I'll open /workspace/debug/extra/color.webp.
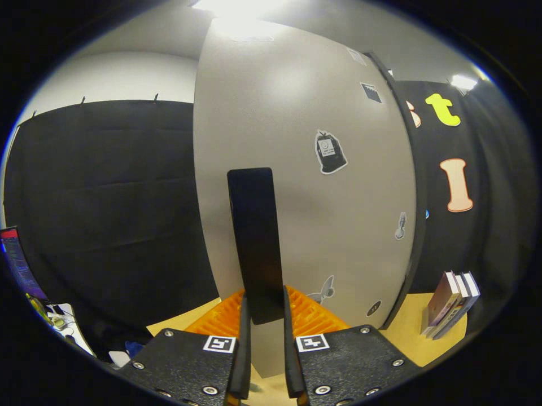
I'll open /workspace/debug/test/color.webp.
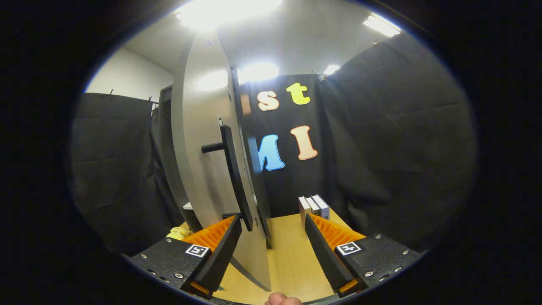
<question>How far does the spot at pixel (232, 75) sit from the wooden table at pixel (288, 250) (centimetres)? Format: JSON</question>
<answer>{"estimate_cm": 87.8}</answer>
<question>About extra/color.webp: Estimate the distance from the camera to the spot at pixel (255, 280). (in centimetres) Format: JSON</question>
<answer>{"estimate_cm": 11.9}</answer>
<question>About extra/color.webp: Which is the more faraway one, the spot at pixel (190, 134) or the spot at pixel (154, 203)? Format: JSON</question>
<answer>{"estimate": "spot at pixel (190, 134)"}</answer>
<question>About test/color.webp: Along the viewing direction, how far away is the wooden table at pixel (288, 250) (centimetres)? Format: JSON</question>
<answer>{"estimate_cm": 51.4}</answer>
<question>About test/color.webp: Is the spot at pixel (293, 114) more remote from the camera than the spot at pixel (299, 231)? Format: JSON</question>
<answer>{"estimate": true}</answer>
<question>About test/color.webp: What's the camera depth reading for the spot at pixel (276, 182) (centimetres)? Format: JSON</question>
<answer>{"estimate_cm": 107.7}</answer>
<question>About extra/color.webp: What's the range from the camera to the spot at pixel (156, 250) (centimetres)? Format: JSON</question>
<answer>{"estimate_cm": 81.5}</answer>
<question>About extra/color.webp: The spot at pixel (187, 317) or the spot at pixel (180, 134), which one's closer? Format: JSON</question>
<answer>{"estimate": "spot at pixel (187, 317)"}</answer>
